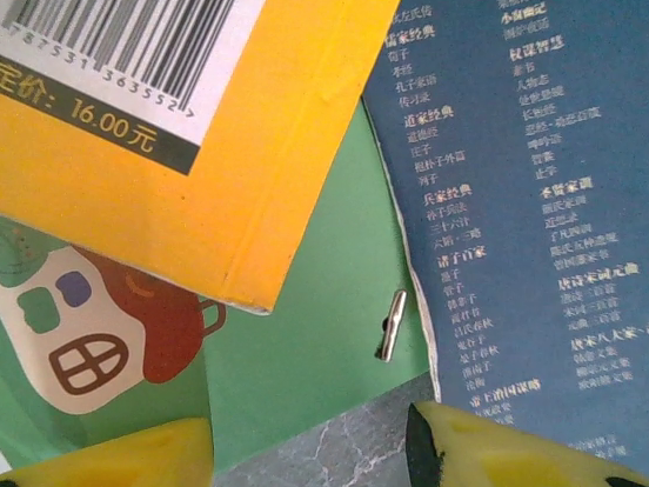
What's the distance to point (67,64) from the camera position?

6.0cm

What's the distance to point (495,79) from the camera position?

9.8cm

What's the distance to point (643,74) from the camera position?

10.6cm

